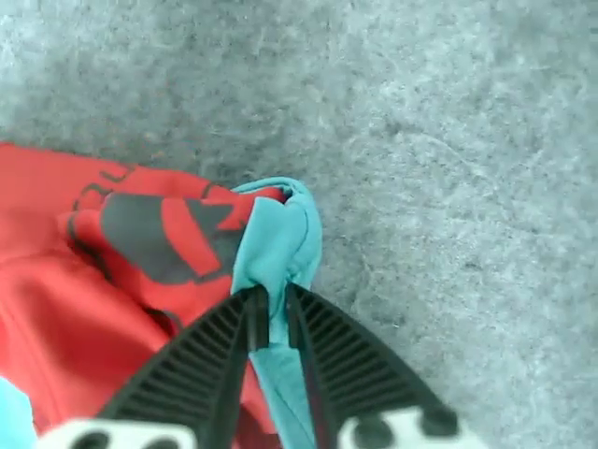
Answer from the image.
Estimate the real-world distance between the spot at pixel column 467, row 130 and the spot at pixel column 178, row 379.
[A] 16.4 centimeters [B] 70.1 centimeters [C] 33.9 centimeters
A
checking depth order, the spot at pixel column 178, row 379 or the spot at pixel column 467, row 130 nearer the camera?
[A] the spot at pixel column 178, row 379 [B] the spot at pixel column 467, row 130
A
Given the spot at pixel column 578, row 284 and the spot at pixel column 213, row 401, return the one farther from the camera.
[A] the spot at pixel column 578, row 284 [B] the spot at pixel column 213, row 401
A
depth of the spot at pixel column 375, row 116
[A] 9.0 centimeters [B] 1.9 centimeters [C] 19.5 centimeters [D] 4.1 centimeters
C
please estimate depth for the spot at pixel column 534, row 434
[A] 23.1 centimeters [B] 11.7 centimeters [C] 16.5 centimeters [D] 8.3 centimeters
A
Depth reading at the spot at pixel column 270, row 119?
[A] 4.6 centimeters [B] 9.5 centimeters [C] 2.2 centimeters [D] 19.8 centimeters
D
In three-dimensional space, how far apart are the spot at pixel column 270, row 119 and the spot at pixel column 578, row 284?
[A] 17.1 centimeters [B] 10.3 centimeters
A
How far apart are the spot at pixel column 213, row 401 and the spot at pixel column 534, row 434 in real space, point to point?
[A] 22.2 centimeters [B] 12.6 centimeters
A
